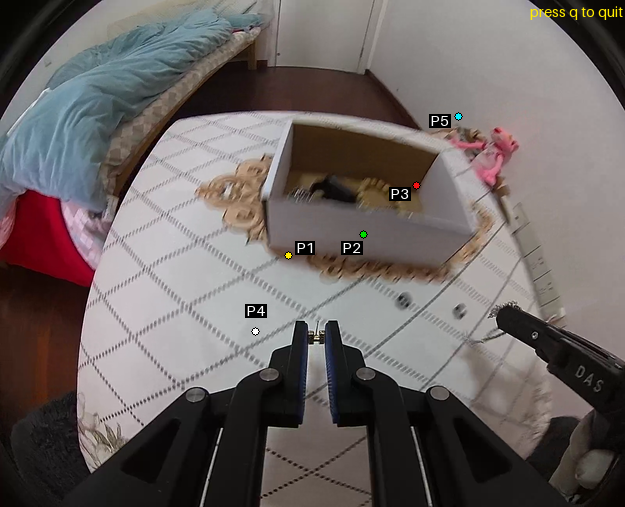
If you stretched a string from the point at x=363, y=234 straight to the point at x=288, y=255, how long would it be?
0.072 metres
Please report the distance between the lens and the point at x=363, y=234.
0.191 metres
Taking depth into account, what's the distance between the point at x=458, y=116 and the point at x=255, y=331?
1.202 metres
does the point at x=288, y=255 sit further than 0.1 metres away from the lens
yes
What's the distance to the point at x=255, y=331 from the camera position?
0.184 metres
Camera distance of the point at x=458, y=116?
0.801 metres
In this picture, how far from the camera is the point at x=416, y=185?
0.278 metres
